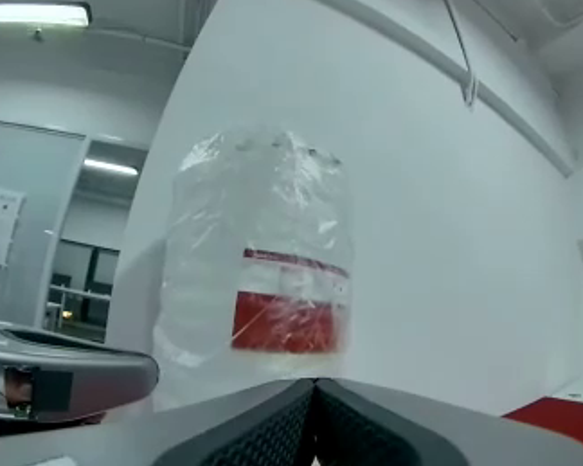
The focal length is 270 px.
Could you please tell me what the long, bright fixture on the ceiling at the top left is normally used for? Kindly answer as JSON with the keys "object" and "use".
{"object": "ceiling light", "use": "lighting up a room"}
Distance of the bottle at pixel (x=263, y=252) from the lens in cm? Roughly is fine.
26 cm
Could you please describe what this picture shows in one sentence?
A pale, plastic-wrapped container with a red and white label stands in front of a white wall in an indoor space, with dark gripper fingertips at the bottom edge and a glass partition on the left.
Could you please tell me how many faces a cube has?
A cube has six faces.
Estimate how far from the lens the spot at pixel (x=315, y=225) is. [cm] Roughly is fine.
28 cm
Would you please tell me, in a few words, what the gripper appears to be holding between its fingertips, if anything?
Nothing, as far as visible
